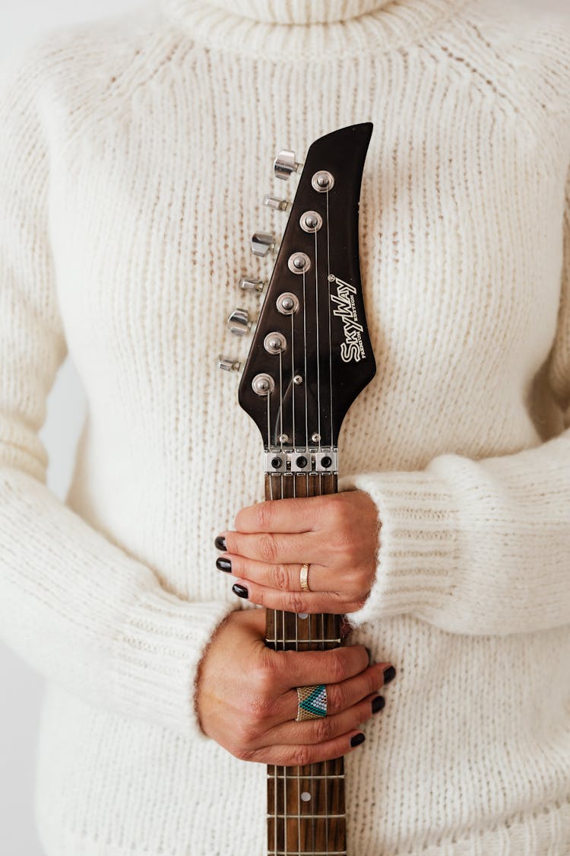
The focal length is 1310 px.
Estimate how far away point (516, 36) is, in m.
0.837
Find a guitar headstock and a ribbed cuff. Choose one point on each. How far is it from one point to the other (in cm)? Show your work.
Guitar headstock: pixel (309, 310), depth ≈ 75.9 cm
Ribbed cuff: pixel (409, 543), depth ≈ 75.8 cm
Offset across the image ≈ 14.7 cm
Depth offset = 75.9 - 75.8 = 0.1 cm
Straight-line distance = √(offset across the image² + depth offset²) = √(14.7² + 0.1²) = 14.7 cm
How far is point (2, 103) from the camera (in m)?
0.828
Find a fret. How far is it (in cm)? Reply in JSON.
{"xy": [310, 776], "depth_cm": 77.9}
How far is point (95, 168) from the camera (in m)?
0.800
